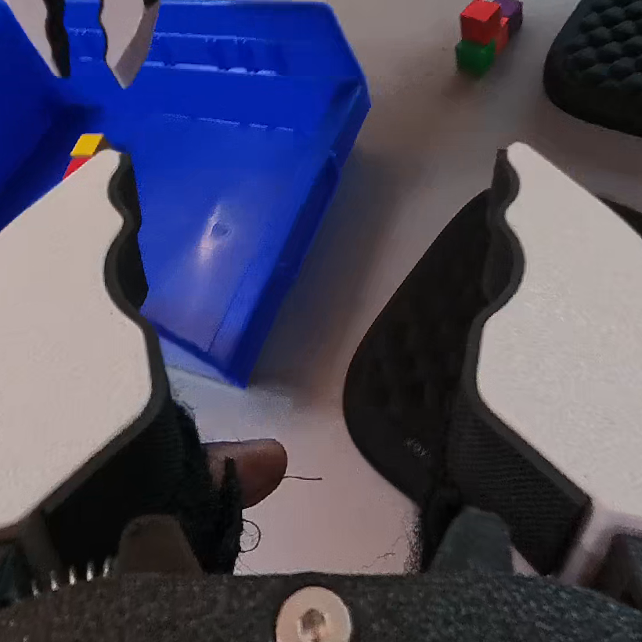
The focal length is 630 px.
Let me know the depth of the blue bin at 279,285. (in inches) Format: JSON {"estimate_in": 13.1}
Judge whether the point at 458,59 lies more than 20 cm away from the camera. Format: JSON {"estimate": true}
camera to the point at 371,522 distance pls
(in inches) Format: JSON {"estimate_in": 12.4}
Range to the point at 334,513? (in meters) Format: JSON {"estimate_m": 0.319}
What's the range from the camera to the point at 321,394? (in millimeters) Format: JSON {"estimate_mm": 346}
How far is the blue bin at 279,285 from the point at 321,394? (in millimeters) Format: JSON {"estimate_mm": 61}
